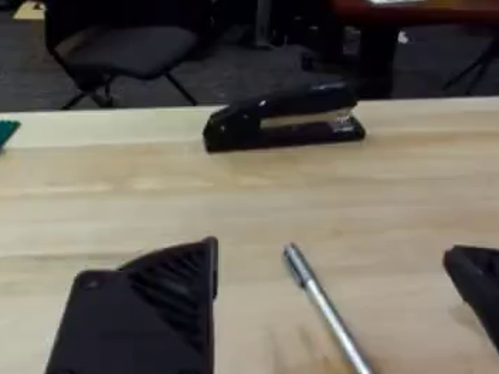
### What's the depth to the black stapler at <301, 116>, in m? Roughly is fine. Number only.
0.58

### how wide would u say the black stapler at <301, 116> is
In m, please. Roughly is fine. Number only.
0.06

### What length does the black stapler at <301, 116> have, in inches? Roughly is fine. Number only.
6

